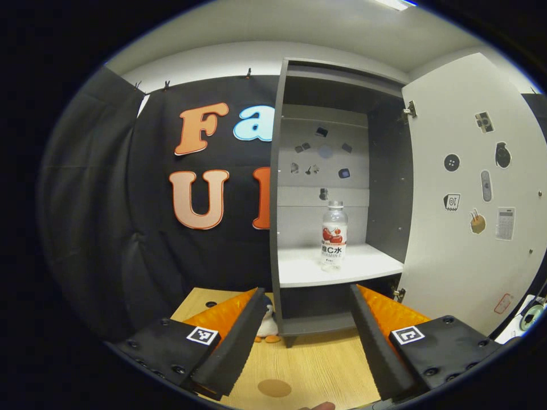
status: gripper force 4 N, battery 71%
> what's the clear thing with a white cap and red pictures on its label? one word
Bottle
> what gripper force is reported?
4 N
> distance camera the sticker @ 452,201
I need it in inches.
Approx. 9.1 in
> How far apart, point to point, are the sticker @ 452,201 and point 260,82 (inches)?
Approx. 43.8 in
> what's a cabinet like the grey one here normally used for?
It's used for storing things on its shelves.
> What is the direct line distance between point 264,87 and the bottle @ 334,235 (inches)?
Approx. 38.5 in
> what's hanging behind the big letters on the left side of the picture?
a black cloth
